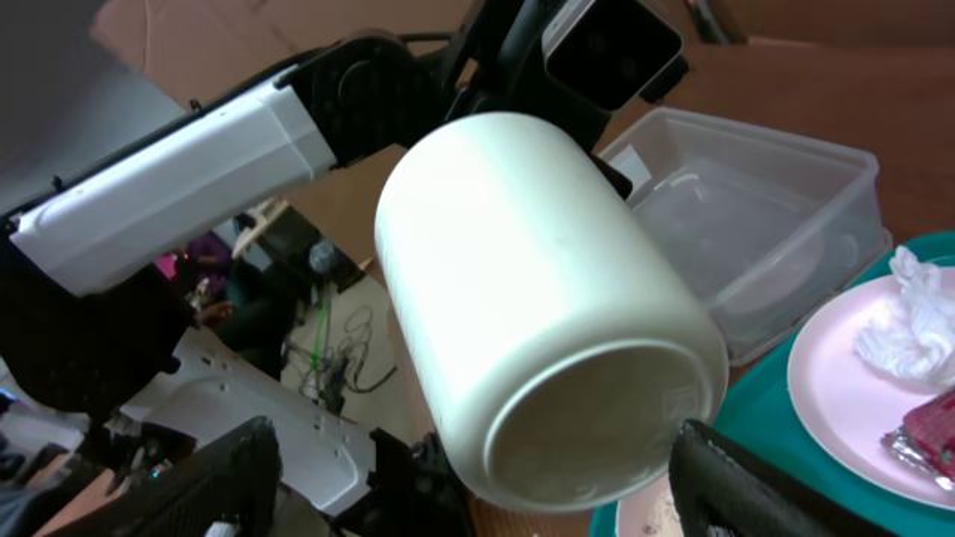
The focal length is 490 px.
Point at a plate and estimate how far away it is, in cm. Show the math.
Position in the image: (854, 403)
Endpoints: (830, 302), (899, 494)
Span in the image = √((899 − 830)² + (494 − 302)²) = 204 px
Actual span ≈ 15.4 cm
Distance from the camera = focal length × actual span / span in the image = 490 × 15.4 / 204 = 37.0 cm
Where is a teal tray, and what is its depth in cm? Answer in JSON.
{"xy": [757, 403], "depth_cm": 41.3}
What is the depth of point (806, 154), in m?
0.428
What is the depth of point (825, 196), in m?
0.454
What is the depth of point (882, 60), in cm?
58.0
